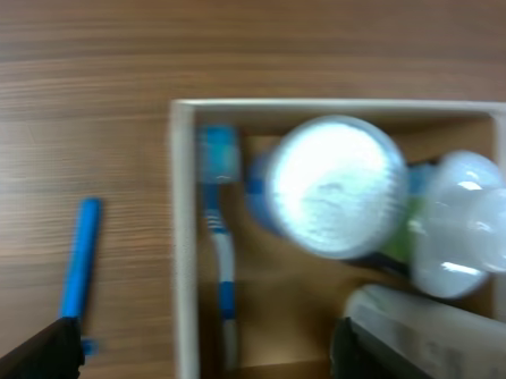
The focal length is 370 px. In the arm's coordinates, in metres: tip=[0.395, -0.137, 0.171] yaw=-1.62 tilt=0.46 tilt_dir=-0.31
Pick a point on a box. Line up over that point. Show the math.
Box: pixel (294, 287)
Spot straight below the gripper: (184, 272)
Offset right in the picture ≈ 0.094 m
Offset up in the picture ≈ -0.032 m
Picture right, in the arm's axes = (cos(yaw), sin(yaw)) = (cos(-1.62), sin(-1.62)) = (-0.049, -0.999)
Picture up, in the arm's axes = (-sin(yaw), cos(yaw)) = (0.999, -0.049)
Move = offset right · picture right + offset up · picture up = 0.094 · (-0.049, -0.999) + (-0.032) · (0.999, -0.049) = (-0.037, -0.092) m
New position = tip + move = (0.395, -0.137) + (-0.037, -0.092) = (0.358, -0.229) m
Length of the move = √((-0.037)² + (-0.092)²) = 0.099 m
Lined up before the move (within 0.02 m)? 0.099 ≥ 0.02, so no
